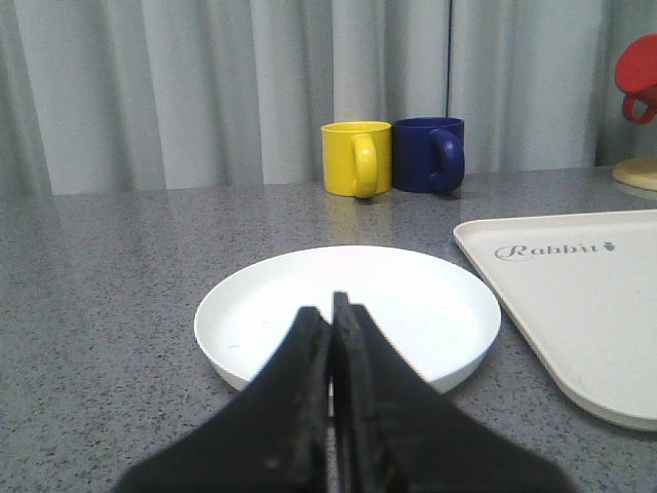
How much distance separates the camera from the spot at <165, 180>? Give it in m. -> Roughly 0.71 m from the viewpoint.
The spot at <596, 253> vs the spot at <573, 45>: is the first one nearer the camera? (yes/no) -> Yes
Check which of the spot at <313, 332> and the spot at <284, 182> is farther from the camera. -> The spot at <284, 182>, by depth.
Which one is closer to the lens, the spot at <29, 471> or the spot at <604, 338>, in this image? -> Pretty sure it's the spot at <29, 471>.
